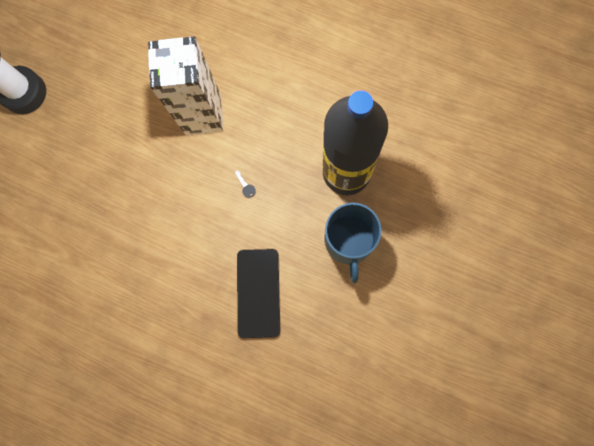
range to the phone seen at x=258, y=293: 89.0 cm
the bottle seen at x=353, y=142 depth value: 67.4 cm
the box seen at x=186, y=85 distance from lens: 75.4 cm
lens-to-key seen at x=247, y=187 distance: 92.9 cm
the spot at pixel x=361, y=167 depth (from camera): 75.3 cm
